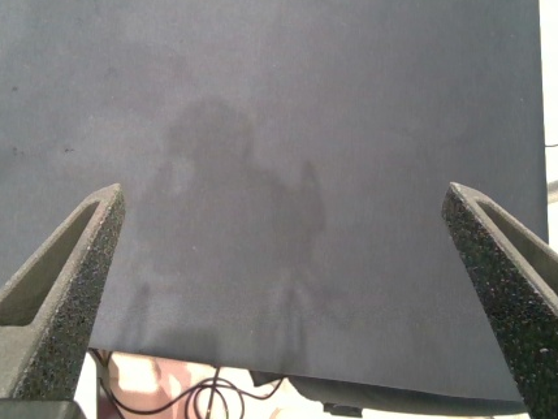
[request] Can you tell how far pixel (89, 145) is from the camera? Roughly is fine. Say it as you would aloud.
[reply] two hundred eighty-four millimetres
[request] Is pixel (502, 69) at a shallower depth than pixel (60, 13)? Return a boolean.
[reply] false
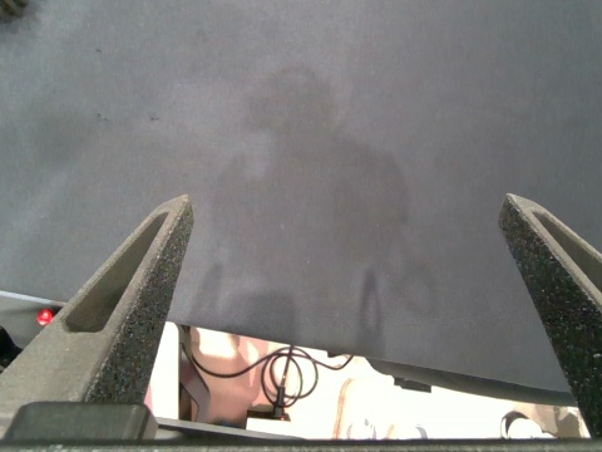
[request] Can you tell how far pixel (114, 258) is from the camera? Roughly is fine. Say it as you would aloud.
[reply] ninety-four millimetres
[request] Is pixel (3, 274) at a shallower depth than pixel (413, 127)? Return a boolean.
[reply] true
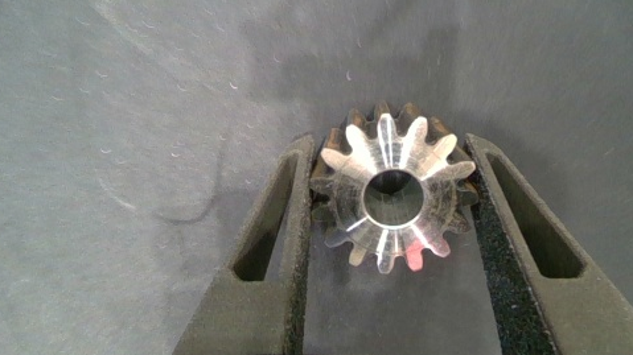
[request] Can you tell how far pixel (547, 337) is from the camera? Roughly is fine. Say it as you would aloud.
[reply] sixty-four millimetres
[request] Is pixel (502, 15) at a shallower depth than pixel (4, 151)? Return a boolean.
[reply] true
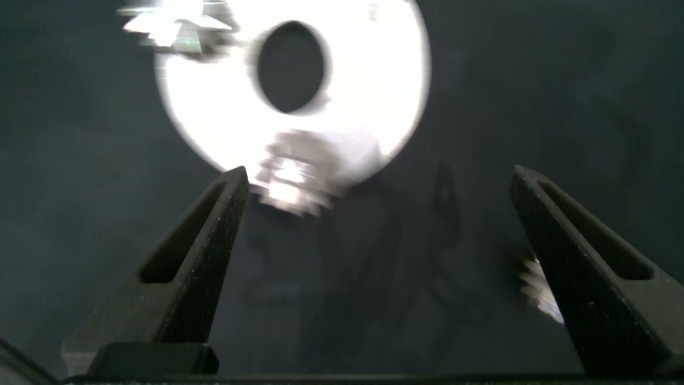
[request] Can you tell how far pixel (397, 128) is from the camera? Roughly is fine. Say it as you would aloud.
[reply] one hundred ninety-one millimetres
